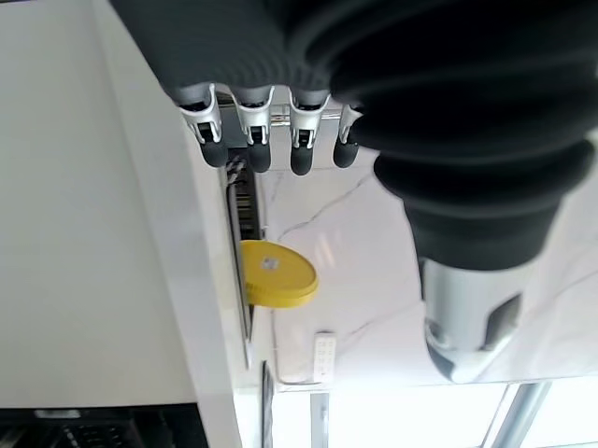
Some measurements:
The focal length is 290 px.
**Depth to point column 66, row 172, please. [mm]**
249 millimeters

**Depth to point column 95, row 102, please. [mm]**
227 millimeters

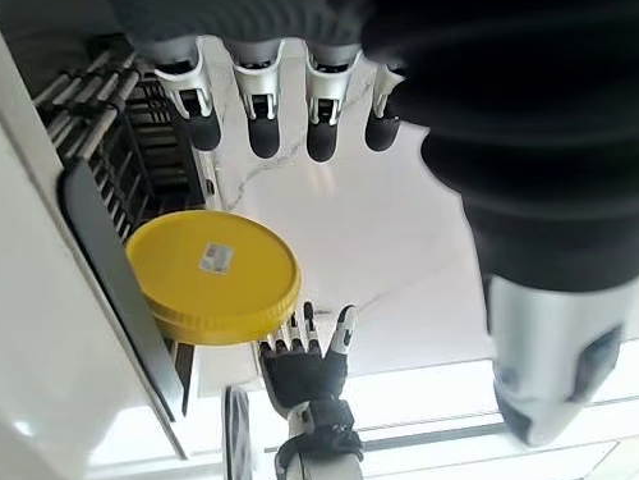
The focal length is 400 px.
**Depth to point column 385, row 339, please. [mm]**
1066 millimeters

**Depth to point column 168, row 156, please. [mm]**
517 millimeters

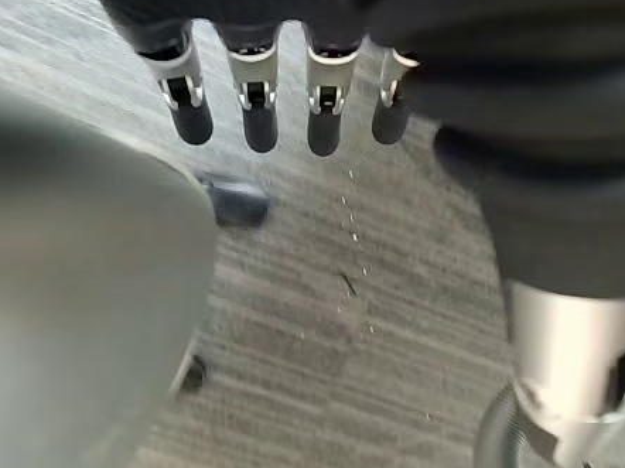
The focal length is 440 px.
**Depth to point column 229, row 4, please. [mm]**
83 millimeters

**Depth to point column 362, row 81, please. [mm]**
612 millimeters

